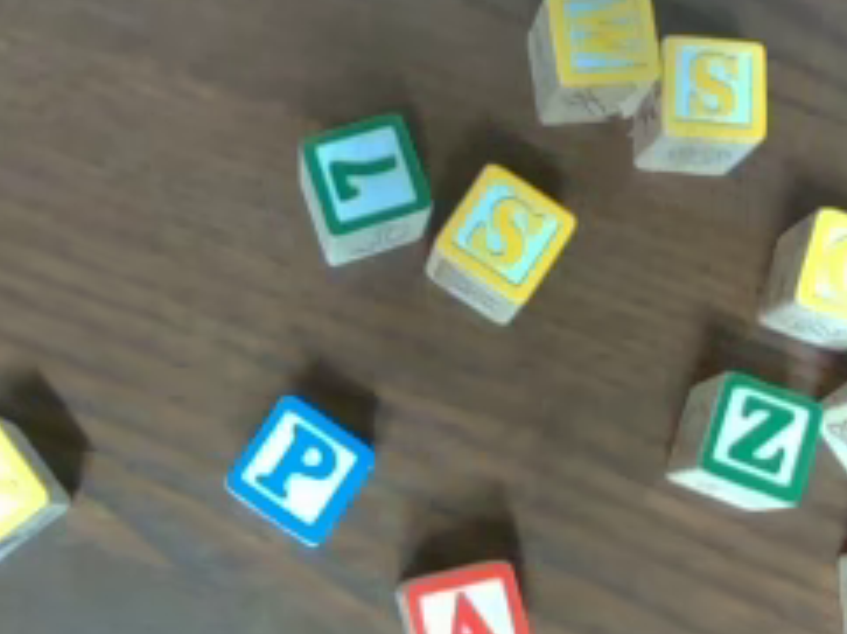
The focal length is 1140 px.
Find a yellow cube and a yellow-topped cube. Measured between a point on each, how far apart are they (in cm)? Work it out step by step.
Yellow cube: pixel (502, 239), depth ≈ 31.4 cm
Yellow-topped cube: pixel (596, 47), depth ≈ 32.3 cm
Difference across the image ≈ 6.3 cm
Depth difference = 32.3 - 31.4 = 0.9 cm
Total distance = √(difference across the image² + depth difference²) = √(6.3² + 0.9²) = 6.4 cm
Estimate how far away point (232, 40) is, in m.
0.349
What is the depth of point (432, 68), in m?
0.352
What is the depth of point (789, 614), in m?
0.336
